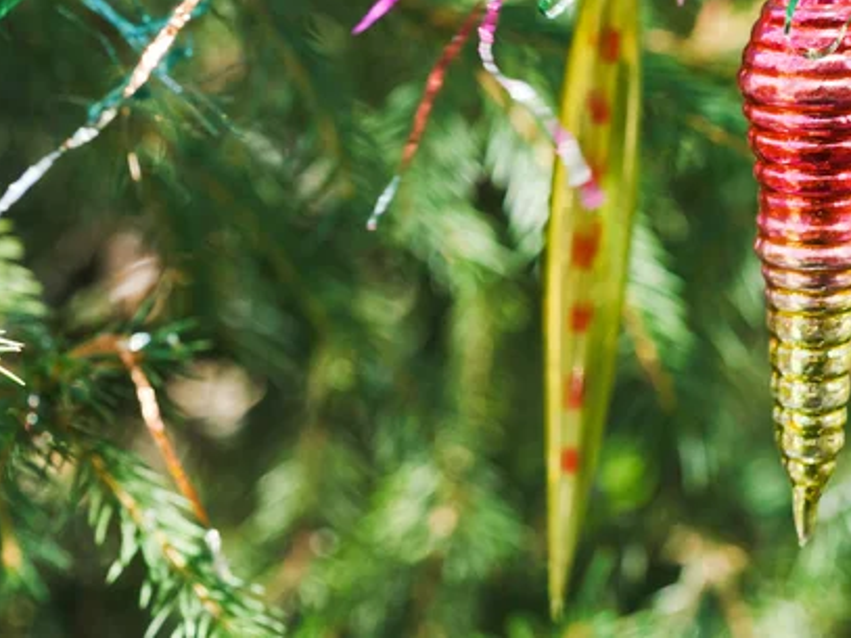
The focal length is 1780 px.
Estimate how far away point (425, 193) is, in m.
0.47
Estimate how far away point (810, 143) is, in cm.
30.1
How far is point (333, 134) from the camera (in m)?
0.47
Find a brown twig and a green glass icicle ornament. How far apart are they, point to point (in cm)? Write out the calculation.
Brown twig: pixel (159, 429), depth ≈ 36.3 cm
Green glass icicle ornament: pixel (590, 245), depth ≈ 34.5 cm
Gap across the image ≈ 9.6 cm
Depth gap = 36.3 - 34.5 = 1.8 cm
Total distance = sqrt(gap across the image^2 + depth gap^2) = sqrt(9.6^2 + 1.8^2) = 9.8 cm
